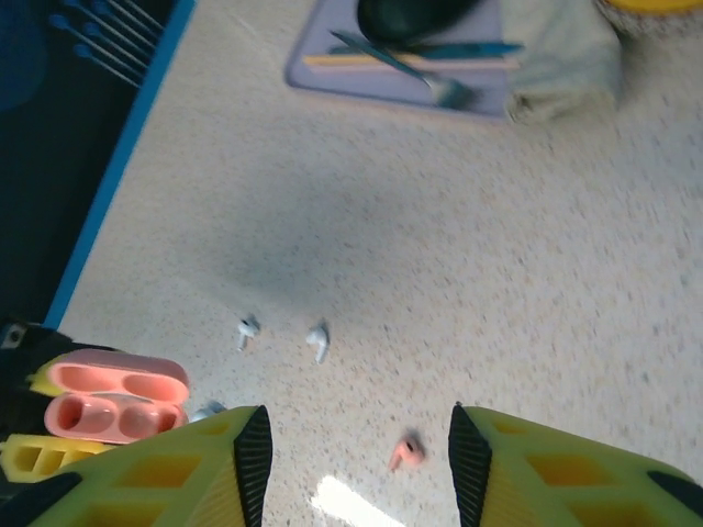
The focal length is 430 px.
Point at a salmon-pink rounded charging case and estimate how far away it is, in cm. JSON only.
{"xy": [123, 397], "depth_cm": 20.0}
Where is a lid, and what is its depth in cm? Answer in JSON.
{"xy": [89, 370], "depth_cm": 19.0}
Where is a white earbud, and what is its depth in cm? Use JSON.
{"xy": [319, 335], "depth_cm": 39.7}
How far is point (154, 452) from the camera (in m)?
0.069
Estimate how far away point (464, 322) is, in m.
0.342
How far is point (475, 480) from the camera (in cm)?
7.5
